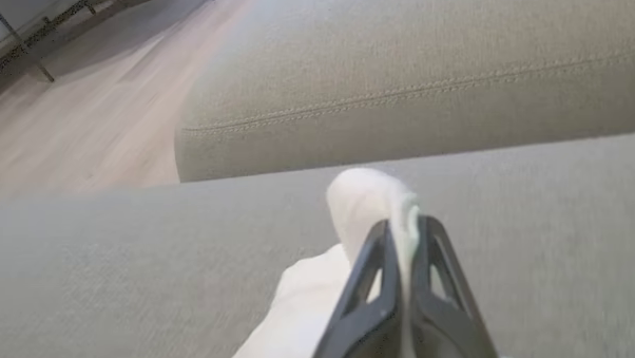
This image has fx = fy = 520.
Relative to the camera, the surface at [420, 81] sits at a depth of 45.2 centimeters.
Going straight from the surface at [87, 138] to the surface at [8, 112] covers 70.4 centimeters.
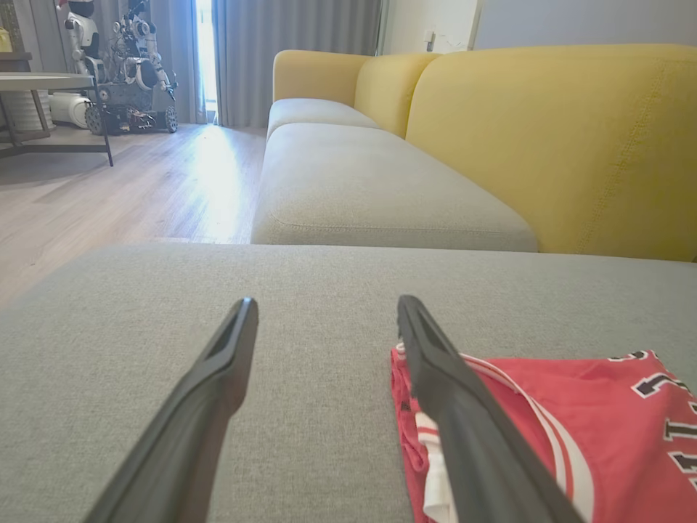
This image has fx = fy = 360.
Relative to the camera, the surface at [406, 168] sits at a depth of 92.9 centimeters.
Going straight from the surface at [233, 368] to the surface at [406, 168] covers 90.8 centimeters.
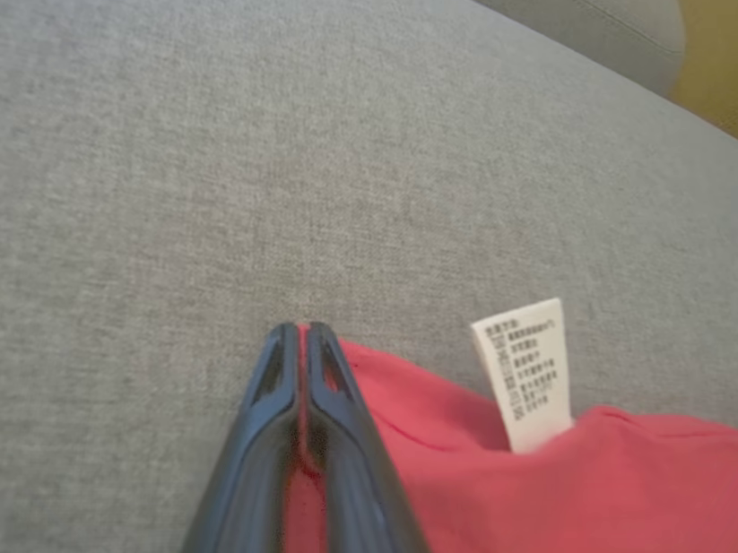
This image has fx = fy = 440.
Relative to the camera, the surface at [539, 468] sits at a depth of 10.4 centimeters.
Going straight from the surface at [504, 71] to the surface at [396, 211] covers 10.4 centimeters.
